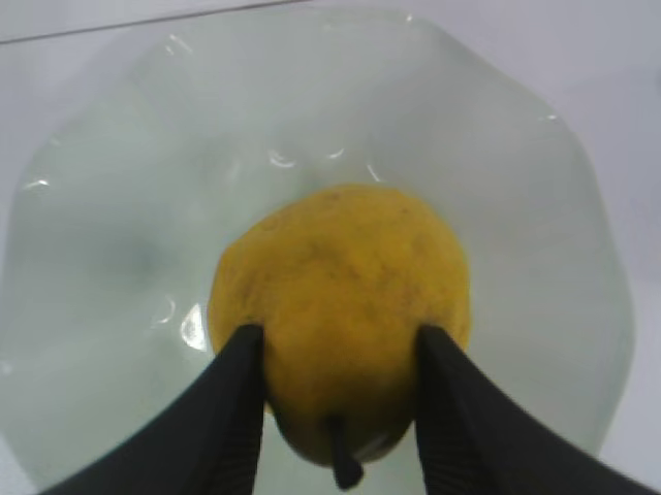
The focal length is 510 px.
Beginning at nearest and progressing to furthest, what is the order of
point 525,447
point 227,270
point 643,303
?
1. point 525,447
2. point 227,270
3. point 643,303

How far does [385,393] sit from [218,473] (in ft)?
0.120

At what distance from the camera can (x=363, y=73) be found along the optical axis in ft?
0.754

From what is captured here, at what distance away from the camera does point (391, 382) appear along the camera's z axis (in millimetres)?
100

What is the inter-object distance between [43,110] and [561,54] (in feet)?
0.781

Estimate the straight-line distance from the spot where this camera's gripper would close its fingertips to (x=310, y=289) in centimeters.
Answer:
2.5

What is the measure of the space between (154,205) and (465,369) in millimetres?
158

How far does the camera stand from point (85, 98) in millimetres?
226

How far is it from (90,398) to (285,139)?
13.7 centimetres

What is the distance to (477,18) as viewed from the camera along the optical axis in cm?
23.9

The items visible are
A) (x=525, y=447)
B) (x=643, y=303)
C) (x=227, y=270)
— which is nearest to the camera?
(x=525, y=447)

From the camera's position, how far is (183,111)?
0.219 meters

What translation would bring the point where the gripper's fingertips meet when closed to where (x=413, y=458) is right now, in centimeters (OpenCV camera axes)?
(3.3, 6.6, 10.0)

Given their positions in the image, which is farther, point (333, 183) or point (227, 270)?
point (333, 183)

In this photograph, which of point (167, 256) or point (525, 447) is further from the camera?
point (167, 256)

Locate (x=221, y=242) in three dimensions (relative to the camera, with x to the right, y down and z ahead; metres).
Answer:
(-0.048, 0.005, 0.223)

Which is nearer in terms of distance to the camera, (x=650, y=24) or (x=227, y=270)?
(x=227, y=270)

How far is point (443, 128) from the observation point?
230 millimetres

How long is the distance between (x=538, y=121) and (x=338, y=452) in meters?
0.197

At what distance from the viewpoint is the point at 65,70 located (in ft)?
0.751

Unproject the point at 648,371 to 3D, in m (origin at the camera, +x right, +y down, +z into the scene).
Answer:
(0.143, 0.063, 0.231)

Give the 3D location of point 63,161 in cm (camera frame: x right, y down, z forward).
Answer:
(-11.6, -3.0, 22.2)

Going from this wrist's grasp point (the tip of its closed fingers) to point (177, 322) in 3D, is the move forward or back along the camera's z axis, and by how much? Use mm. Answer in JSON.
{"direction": "forward", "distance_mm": 93}

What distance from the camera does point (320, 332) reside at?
0.099 metres

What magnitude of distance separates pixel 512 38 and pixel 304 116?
0.349 feet

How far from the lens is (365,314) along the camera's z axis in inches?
4.02

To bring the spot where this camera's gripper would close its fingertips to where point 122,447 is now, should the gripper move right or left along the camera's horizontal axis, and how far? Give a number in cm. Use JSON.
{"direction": "left", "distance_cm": 3.2}
